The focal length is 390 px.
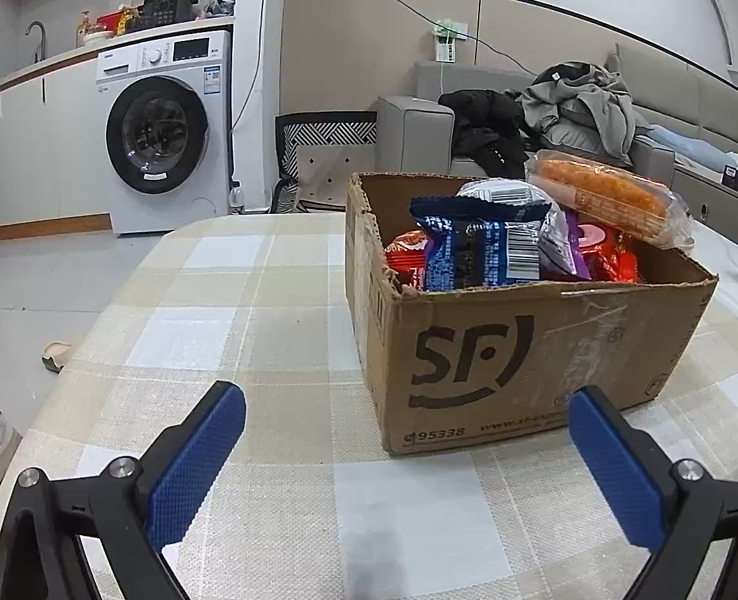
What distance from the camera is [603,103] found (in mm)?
1629

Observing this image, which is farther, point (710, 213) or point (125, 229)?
point (125, 229)

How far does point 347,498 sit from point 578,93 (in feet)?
7.347

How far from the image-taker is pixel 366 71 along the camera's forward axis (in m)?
2.008

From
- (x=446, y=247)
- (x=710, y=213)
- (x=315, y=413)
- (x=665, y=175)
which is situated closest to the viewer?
(x=446, y=247)

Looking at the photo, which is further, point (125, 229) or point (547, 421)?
point (125, 229)

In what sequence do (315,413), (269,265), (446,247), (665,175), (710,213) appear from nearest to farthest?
(446,247) < (315,413) < (269,265) < (710,213) < (665,175)

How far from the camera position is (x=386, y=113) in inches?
72.03

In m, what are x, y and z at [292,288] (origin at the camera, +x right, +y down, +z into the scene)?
(-0.083, -0.013, 0.416)

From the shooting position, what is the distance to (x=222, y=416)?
0.102m

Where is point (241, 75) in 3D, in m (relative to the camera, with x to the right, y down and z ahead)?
(-0.607, -1.007, 1.490)

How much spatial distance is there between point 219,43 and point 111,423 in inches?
72.81

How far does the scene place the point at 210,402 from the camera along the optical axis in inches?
3.93

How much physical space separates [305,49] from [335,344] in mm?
2195

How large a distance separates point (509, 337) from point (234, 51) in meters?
1.819

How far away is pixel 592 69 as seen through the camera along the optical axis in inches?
66.41

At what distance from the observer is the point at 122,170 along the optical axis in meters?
1.597

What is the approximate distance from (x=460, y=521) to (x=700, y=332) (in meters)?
0.378

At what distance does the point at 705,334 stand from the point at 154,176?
2.081m

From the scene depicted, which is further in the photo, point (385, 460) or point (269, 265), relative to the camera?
point (269, 265)

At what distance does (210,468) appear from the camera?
92 mm

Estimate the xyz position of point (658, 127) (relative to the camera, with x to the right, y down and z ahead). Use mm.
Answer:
(1912, -1147, 1858)

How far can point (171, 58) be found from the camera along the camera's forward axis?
144.9 centimetres
